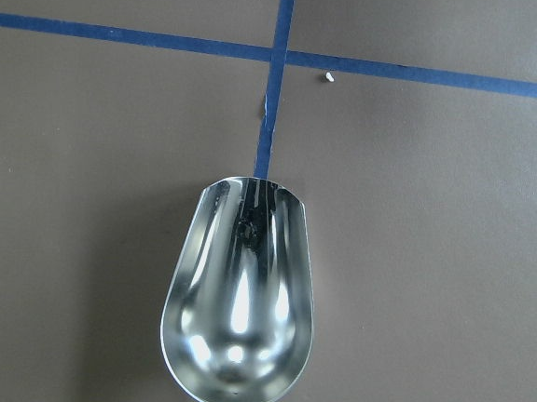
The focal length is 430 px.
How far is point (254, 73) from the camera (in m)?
0.309
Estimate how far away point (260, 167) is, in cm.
31.0
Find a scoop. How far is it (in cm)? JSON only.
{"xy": [237, 324], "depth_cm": 28.9}
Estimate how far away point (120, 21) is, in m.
0.314
